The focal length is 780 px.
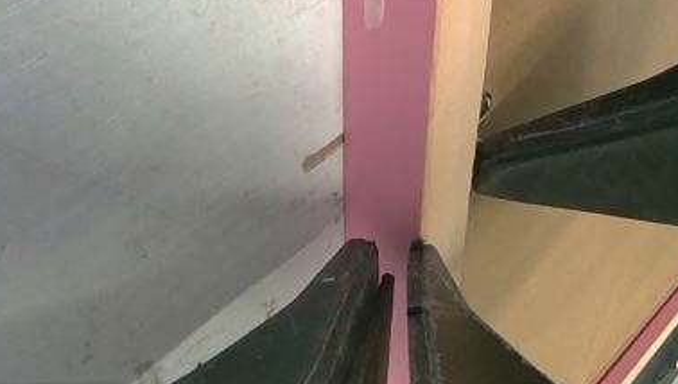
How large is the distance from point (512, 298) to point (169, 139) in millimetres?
142

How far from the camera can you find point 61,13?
0.315ft

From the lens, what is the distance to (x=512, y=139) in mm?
161

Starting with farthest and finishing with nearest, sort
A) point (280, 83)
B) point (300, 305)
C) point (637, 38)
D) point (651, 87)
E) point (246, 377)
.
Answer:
1. point (637, 38)
2. point (651, 87)
3. point (280, 83)
4. point (300, 305)
5. point (246, 377)

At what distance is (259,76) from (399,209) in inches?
1.54

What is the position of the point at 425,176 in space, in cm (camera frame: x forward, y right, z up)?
(13.8, 1.6, 0.3)

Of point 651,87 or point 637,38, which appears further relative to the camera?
point 637,38

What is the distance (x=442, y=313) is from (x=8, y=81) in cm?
6.1

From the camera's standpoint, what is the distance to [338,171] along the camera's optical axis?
0.497 ft

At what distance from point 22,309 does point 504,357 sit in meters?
0.067

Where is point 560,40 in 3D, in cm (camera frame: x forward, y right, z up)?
(18.1, 5.3, 3.6)

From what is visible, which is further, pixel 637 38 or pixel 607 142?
pixel 637 38

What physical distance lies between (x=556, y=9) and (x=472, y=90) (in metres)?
0.051

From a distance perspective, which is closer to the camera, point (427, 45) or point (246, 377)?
point (246, 377)

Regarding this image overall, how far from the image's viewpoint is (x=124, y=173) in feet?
0.376

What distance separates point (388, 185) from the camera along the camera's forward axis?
0.146 m

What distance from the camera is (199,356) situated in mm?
147

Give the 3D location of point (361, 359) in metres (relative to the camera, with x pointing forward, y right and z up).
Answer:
(0.114, 0.004, -0.024)

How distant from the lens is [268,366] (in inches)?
3.41

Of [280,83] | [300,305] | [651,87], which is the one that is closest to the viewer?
[300,305]

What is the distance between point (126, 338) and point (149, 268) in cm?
1.3

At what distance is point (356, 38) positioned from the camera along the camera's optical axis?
13.3 centimetres

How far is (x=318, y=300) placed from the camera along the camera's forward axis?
0.358ft
